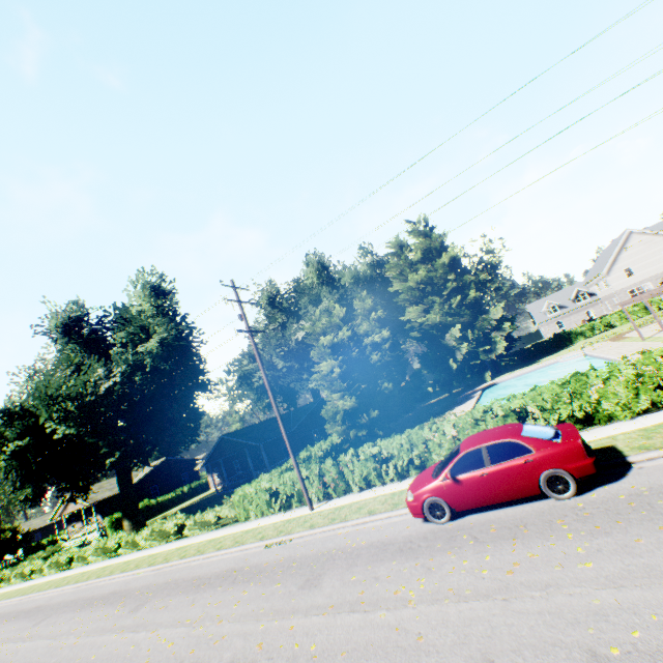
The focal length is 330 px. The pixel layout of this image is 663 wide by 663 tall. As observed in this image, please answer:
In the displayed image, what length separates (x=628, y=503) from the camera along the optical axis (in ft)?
21.4

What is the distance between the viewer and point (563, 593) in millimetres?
5047

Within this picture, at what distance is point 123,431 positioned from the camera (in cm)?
2983

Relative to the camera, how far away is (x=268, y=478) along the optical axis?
59.6 ft

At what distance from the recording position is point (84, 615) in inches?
529

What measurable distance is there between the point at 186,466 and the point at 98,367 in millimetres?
30878

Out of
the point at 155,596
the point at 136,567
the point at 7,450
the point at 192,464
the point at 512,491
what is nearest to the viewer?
the point at 512,491

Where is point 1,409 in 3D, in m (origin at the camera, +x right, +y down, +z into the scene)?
(-26.70, 6.33, 26.83)

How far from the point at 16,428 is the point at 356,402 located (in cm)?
2733

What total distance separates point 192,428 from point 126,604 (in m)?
16.5

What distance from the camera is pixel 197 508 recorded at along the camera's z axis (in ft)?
109

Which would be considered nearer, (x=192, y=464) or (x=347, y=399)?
(x=347, y=399)

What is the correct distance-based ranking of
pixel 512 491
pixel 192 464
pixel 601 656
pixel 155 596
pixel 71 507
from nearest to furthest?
pixel 601 656 → pixel 512 491 → pixel 155 596 → pixel 71 507 → pixel 192 464

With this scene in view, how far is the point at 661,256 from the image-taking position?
48.4 metres

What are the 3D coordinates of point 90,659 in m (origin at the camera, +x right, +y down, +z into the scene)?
(-6.74, 9.18, 9.28)

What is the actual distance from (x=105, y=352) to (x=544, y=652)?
39296 millimetres

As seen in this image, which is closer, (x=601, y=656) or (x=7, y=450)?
(x=601, y=656)

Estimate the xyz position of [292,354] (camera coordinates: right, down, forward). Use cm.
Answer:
(-505, 303, 4312)

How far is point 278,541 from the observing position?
42.3 ft

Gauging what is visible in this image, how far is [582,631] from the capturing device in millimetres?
4320

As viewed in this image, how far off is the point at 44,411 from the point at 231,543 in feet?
58.0

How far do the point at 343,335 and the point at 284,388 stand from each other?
19.4 meters
